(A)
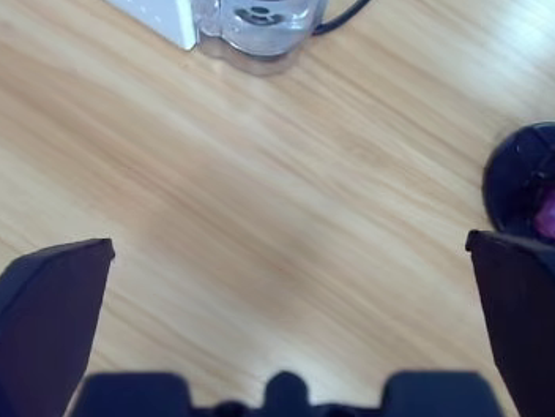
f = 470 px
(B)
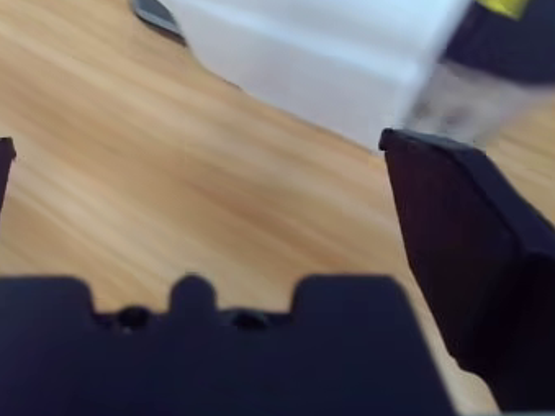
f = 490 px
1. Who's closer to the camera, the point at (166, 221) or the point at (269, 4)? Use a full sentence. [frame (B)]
Looking at the point at (166, 221) and the point at (269, 4), the camera sits closer to the point at (269, 4).
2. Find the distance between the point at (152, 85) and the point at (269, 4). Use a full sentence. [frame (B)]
The segment joining the point at (152, 85) and the point at (269, 4) has a length of 20.3 cm.
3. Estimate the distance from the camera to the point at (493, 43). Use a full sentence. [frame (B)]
The distance from the camera to the point at (493, 43) comes out to 23.4 cm.
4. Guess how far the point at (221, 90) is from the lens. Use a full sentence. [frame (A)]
From where the picture was taken, the point at (221, 90) is about 35.1 cm away.
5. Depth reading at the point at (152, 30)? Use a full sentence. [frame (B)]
The point at (152, 30) is at a depth of 43.4 cm.
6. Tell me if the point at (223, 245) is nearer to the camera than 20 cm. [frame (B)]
Nope.
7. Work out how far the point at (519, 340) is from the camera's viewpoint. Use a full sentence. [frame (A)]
From the lens, the point at (519, 340) is about 9.3 cm away.
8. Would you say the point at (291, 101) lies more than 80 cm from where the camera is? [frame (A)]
Nope.
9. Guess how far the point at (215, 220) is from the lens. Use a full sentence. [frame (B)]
In camera coordinates, the point at (215, 220) has a depth of 40.3 cm.
